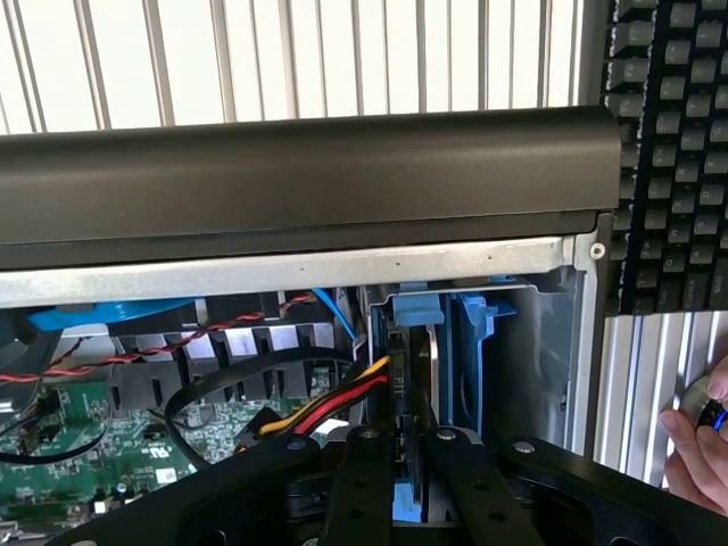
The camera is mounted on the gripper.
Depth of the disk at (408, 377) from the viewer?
0.159 meters
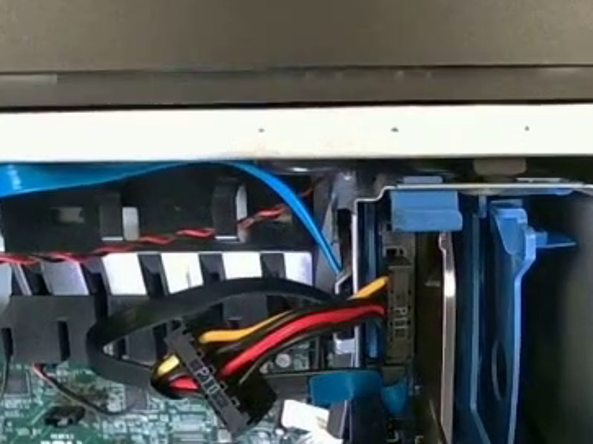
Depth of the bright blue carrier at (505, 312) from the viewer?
0.187 meters
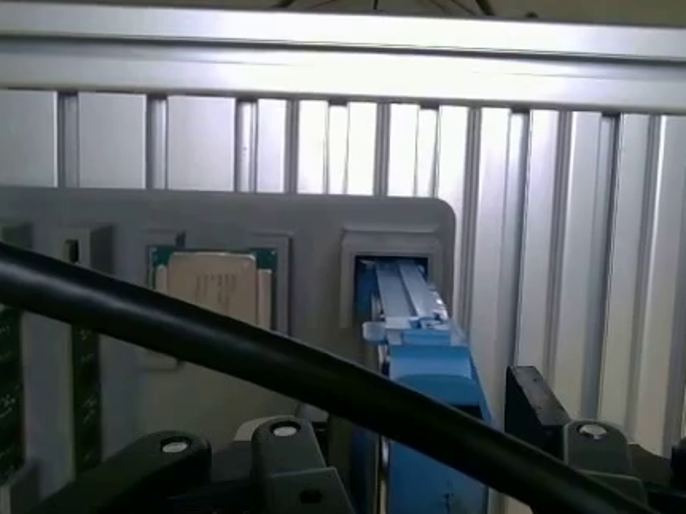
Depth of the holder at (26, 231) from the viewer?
0.273 meters
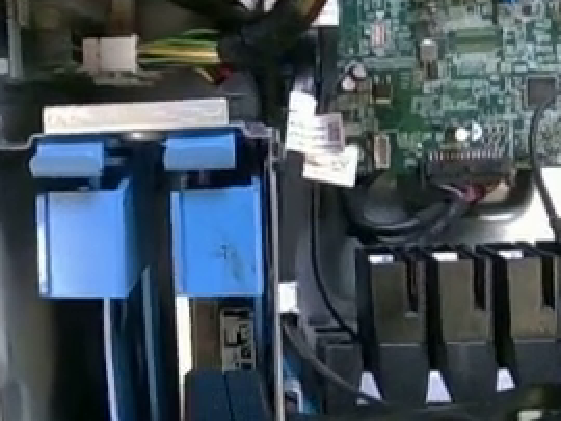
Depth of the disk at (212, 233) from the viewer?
0.196 meters
